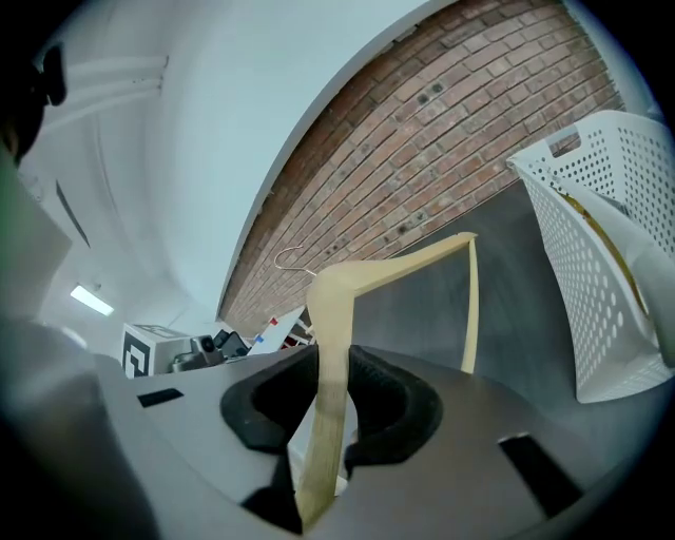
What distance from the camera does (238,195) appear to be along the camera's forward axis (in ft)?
2.383

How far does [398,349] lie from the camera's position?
36.0cm

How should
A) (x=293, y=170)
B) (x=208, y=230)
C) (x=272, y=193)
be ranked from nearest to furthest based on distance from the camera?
1. (x=293, y=170)
2. (x=272, y=193)
3. (x=208, y=230)

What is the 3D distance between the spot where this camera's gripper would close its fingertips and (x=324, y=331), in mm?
12

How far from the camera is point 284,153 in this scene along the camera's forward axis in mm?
563

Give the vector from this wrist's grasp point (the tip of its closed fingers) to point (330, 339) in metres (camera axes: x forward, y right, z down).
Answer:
(0.008, 0.004, 0.001)

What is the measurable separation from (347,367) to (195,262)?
2056 mm

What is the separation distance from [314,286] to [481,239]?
1.721 feet

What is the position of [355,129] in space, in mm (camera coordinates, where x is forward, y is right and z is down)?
(501, 84, -538)

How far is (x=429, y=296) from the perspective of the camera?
1.325 feet

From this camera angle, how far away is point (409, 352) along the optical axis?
328 mm

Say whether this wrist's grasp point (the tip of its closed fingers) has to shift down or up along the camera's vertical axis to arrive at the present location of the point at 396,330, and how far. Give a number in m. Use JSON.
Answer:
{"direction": "down", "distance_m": 0.124}

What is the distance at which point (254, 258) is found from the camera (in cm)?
121.7

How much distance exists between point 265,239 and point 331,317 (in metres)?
1.055

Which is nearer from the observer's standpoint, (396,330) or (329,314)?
(329,314)

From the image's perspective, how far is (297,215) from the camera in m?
0.837

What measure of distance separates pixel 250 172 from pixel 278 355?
2.674 ft

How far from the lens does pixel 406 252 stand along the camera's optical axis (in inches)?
27.12

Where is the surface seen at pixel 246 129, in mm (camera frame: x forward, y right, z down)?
(500, -377, -594)

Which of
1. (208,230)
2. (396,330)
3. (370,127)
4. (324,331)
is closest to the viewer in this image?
(324,331)

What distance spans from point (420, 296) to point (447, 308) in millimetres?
104

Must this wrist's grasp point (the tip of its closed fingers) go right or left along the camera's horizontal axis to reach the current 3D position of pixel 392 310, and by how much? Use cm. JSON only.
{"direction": "right", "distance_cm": 19.3}

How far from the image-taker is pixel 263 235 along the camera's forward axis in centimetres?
102.2

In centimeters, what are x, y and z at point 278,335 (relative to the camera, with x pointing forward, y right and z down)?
(119.3, -44.8, 55.4)

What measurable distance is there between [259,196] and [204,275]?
1.483 metres

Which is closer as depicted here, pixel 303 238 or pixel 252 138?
pixel 252 138

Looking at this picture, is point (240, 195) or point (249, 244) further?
point (249, 244)
